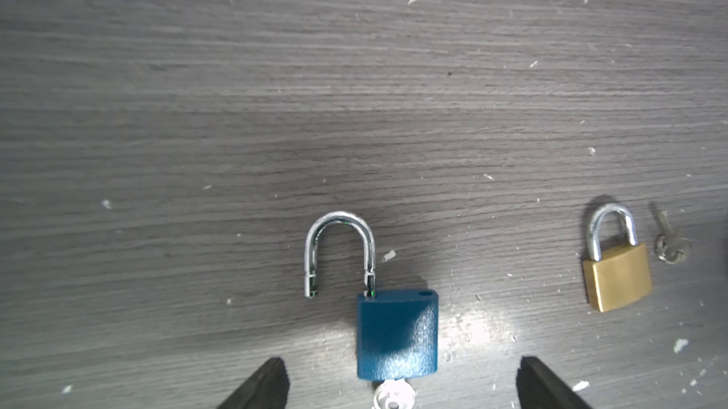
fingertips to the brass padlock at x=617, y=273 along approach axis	2.2 inches
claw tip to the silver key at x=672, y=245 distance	7.0 inches
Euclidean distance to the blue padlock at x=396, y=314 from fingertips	1.2 inches
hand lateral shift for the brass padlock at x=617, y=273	Right: 4.6 inches
